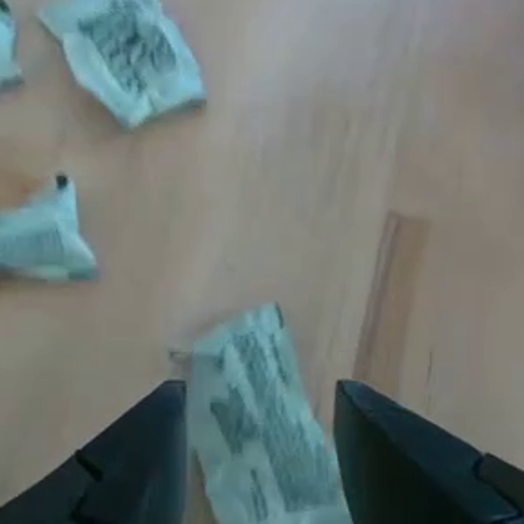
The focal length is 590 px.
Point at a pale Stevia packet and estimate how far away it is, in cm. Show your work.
Position in the image: (126, 49)
Endpoints: (77, 81), (173, 23)
Size in the image = sqrt((173 - 77)^2 + (81 - 23)^2) = 112 px
Actual size: about 3.2 cm
Depth = focal length * actual size / size in the image = 590 * 3.2 / 112 = 16.9 cm
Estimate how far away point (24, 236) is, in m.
0.137
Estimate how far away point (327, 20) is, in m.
0.168
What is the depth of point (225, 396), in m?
0.126
